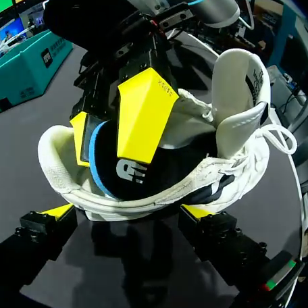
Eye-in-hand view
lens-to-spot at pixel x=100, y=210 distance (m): 0.094
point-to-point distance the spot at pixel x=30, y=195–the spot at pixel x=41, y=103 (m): 0.232
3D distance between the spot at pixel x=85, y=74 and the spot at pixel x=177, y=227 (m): 0.209
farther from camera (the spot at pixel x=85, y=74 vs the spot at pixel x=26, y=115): spot at pixel x=26, y=115
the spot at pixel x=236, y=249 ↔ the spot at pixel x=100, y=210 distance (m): 0.093
